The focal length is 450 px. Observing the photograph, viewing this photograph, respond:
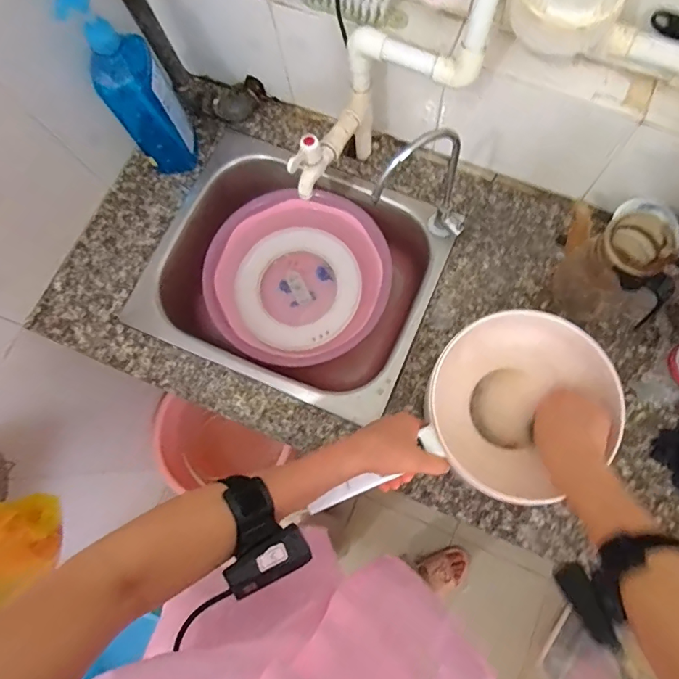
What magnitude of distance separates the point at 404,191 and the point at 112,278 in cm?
47.6

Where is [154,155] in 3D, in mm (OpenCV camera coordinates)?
(-283, -287, 742)

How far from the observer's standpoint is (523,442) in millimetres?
571

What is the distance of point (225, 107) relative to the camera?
0.78 metres

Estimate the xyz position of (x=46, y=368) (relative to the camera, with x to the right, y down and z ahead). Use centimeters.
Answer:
(-47.0, 4.7, 78.5)

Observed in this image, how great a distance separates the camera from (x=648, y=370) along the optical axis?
2.035 ft

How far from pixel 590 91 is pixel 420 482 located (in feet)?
1.81

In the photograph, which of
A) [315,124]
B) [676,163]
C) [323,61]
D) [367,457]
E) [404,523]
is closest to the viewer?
[367,457]

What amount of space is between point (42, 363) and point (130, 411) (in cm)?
34.6

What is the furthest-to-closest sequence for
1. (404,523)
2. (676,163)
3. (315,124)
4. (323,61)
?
(404,523)
(315,124)
(323,61)
(676,163)

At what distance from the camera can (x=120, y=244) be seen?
0.76 metres

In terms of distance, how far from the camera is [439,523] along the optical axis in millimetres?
1360

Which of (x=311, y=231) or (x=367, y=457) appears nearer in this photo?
(x=367, y=457)

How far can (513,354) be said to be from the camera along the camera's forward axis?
589mm

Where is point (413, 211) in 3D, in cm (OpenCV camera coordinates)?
(12.4, -20.7, 72.7)

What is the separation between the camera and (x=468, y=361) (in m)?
0.60

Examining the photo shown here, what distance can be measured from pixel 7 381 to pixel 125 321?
205mm

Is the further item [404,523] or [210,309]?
[404,523]

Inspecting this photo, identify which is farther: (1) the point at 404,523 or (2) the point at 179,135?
(1) the point at 404,523

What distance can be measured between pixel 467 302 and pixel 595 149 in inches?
10.69

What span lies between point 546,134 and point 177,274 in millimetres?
598

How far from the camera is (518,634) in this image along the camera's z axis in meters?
1.30

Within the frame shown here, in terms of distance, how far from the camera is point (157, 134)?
2.348 feet
